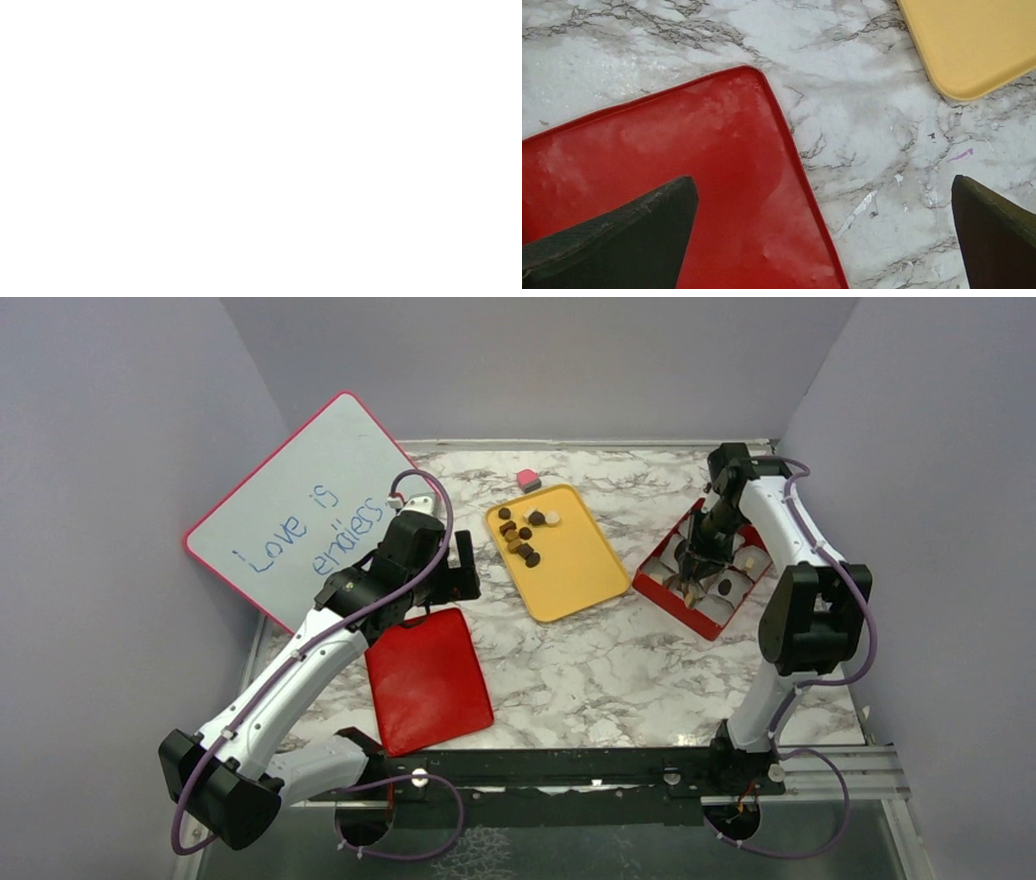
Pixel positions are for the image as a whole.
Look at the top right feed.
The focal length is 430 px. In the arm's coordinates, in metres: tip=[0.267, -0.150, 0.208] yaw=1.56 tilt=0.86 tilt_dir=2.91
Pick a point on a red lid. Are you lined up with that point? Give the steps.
Red lid: pixel (667, 166)
Where the gripper would land if lowered straight down: (770, 144)
Error right in the picture ≈ -0.076 m
Error up in the picture ≈ -0.015 m
Picture right, in the arm's axes = (cos(yaw), sin(yaw)) = (cos(1.56), sin(1.56)) = (0.011, 1.000)
Picture up, in the arm's axes = (-sin(yaw), cos(yaw)) = (-1.000, 0.011)
Move = error right × picture right + error up × picture up = -0.076 × (0.011, 1.000) + (-0.015) × (-1.000, 0.011) = (0.014, -0.076) m
Goal = tip + move = (0.267, -0.150) + (0.014, -0.076) = (0.281, -0.226) m
Length of the move = √(0.014² + (-0.076)²) = 0.077 m
Lined up (within 0.02 m)? 0.077 ≥ 0.02, so no
